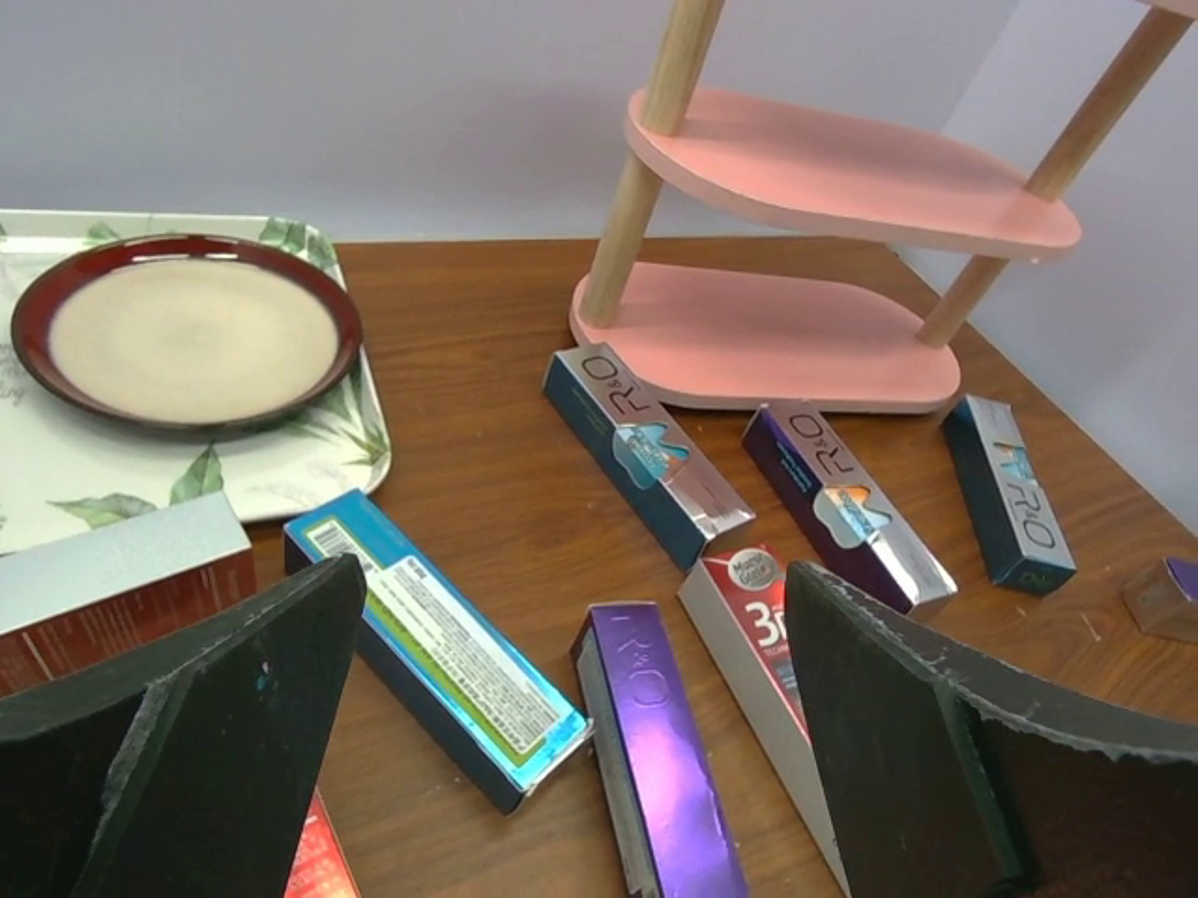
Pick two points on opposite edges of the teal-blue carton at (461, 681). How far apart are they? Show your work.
True span ≈ 18.7 cm
Opposite edges: (302, 517), (550, 772)
Span in pixels = √((550 - 302)² + (772 - 517)²) = 356 px
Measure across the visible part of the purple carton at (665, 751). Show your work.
True span ≈ 5.5 cm
Opposite edges: (599, 772), (701, 741)
Span in pixels = √((701 - 599)² + (772 - 741)²) = 107 px
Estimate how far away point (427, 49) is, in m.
0.581
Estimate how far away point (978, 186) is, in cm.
59.0
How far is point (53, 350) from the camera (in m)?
0.445
